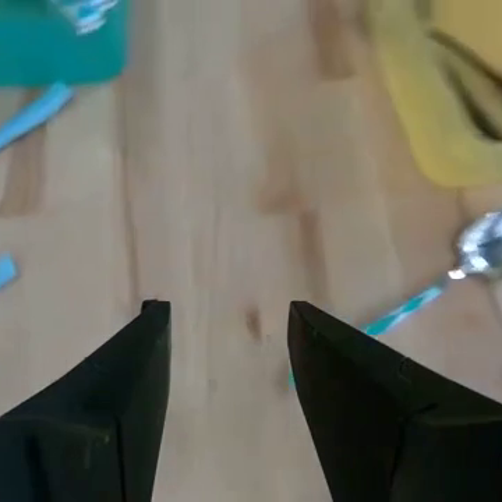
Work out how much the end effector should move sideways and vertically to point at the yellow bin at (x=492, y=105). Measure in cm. 18.8 centimeters right, 3.9 centimeters up.
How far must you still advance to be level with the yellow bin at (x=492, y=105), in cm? Approx. 22.2 centimeters.
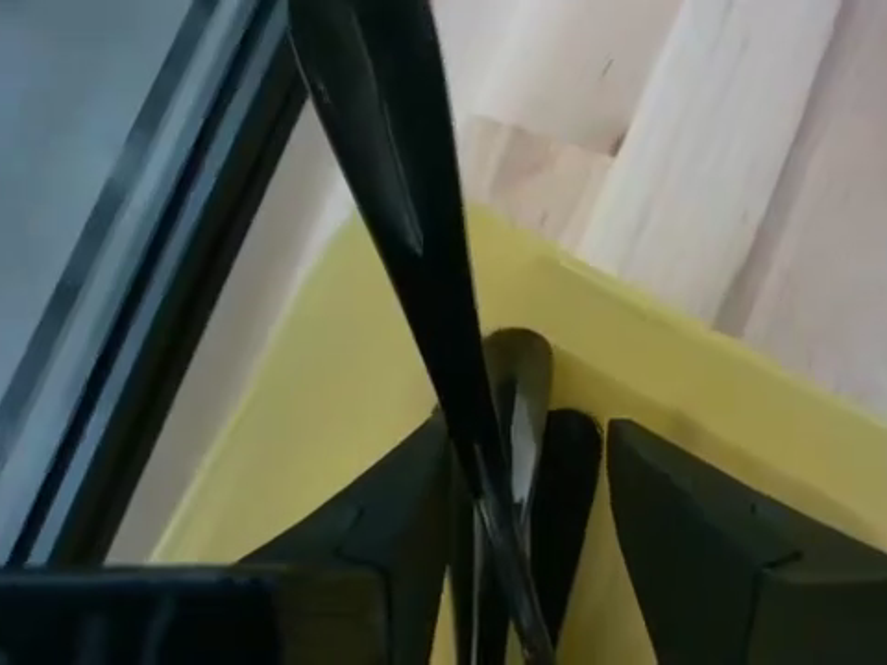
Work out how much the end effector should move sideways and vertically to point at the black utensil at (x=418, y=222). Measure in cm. 1.6 centimeters left, 4.6 centimeters up.
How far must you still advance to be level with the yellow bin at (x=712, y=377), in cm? Approx. 3.1 centimeters.
